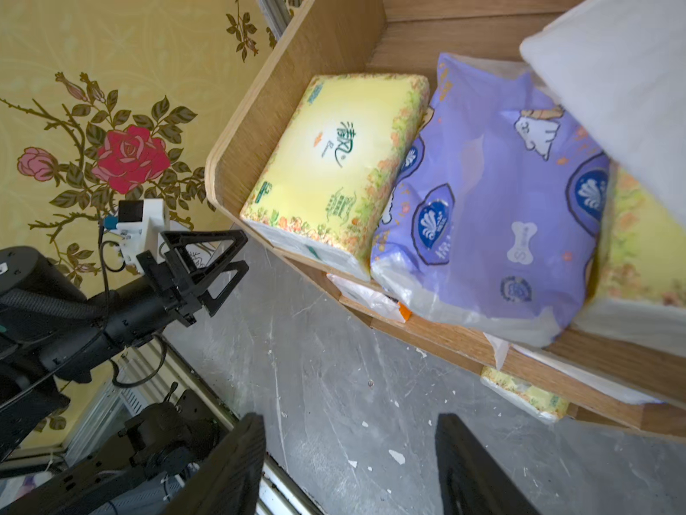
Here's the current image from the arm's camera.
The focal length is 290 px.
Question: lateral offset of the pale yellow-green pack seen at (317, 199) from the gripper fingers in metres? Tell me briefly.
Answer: About 0.018 m left.

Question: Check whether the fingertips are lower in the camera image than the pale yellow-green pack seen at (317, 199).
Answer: Yes.

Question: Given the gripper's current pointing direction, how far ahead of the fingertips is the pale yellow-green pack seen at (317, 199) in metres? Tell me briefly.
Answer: About 0.109 m along the axis.

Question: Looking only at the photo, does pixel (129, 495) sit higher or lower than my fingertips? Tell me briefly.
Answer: Pixel (129, 495) is lower in the photo.

